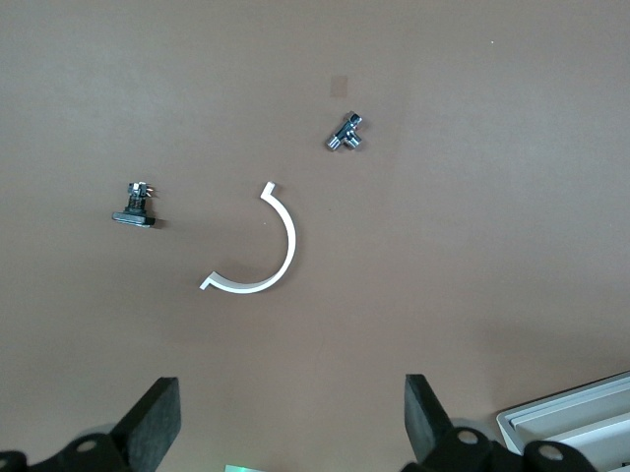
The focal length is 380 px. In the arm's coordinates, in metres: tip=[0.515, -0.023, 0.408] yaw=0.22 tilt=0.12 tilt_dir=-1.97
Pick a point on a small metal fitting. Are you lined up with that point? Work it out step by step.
Small metal fitting: at (345, 137)
Going straight down, the gripper lands at: (330, 230)
Gap right in the picture ≈ 0.023 m
Gap up in the picture ≈ 0.135 m
Picture right, in the arm's axes = (cos(yaw), sin(yaw)) = (cos(0.22), sin(0.22)) = (0.976, 0.218)
Picture up, in the arm's axes = (-sin(yaw), cos(yaw)) = (-0.218, 0.976)
Move = gap right · picture right + gap up · picture up = 0.023 · (0.976, 0.218) + 0.135 · (-0.218, 0.976) = (-0.007, 0.137) m
Target = tip + move = (0.515, -0.023) + (-0.007, 0.137) = (0.508, 0.114) m
Distance to move = √((-0.007)² + 0.137²) = 0.137 m
Lined up (within 0.02 m)? 0.137 ≥ 0.02, so no
